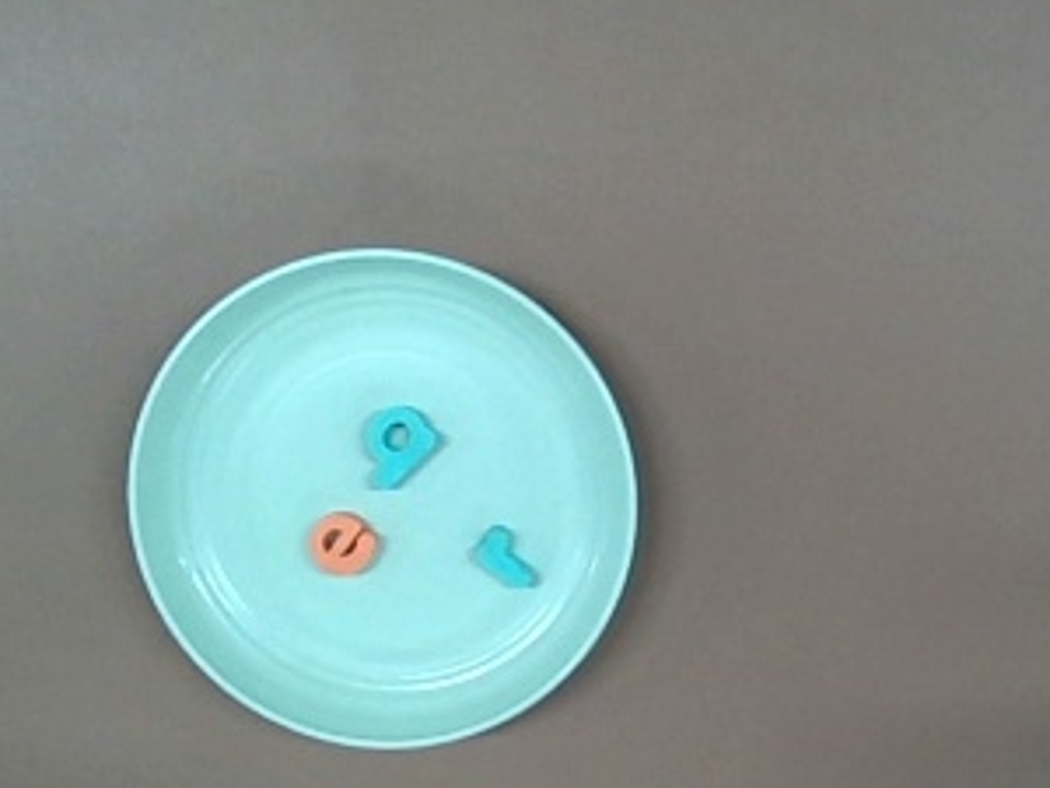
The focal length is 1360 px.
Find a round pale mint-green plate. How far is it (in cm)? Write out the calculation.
Pixel: (400, 653)
Endpoints: (131, 499), (635, 499)
Size in the image = 635 - 131 = 504 px
Actual size: about 19.8 cm
Distance = focal length * actual size / size in the image = 1360 * 19.8 / 504 = 53.4 cm
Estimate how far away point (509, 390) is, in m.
0.538
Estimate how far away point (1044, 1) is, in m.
0.521
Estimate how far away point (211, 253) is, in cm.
53.7
